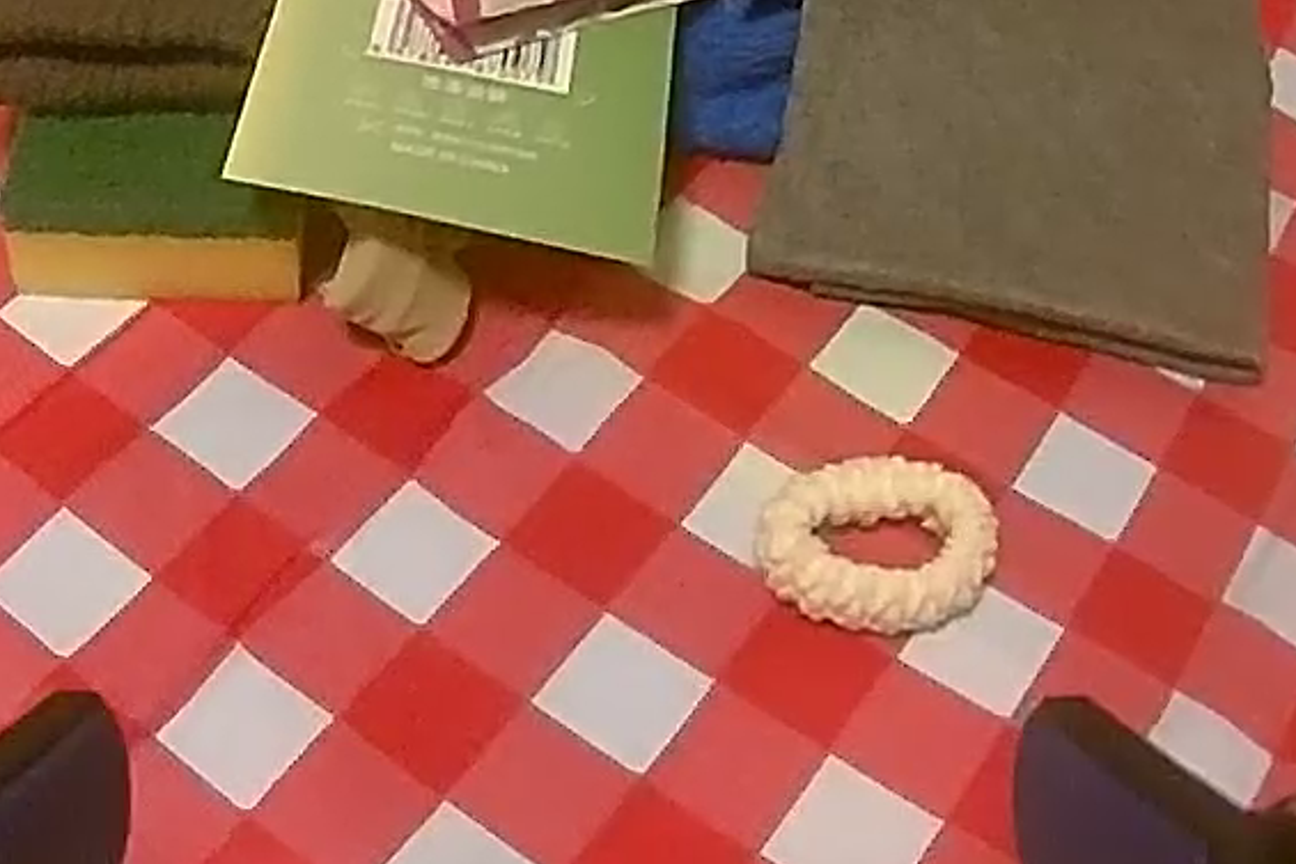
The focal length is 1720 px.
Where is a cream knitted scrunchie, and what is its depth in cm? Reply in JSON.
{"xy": [868, 597], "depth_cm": 34.9}
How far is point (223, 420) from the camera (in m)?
0.382
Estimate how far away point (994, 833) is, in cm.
32.8
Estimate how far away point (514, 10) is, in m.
0.402
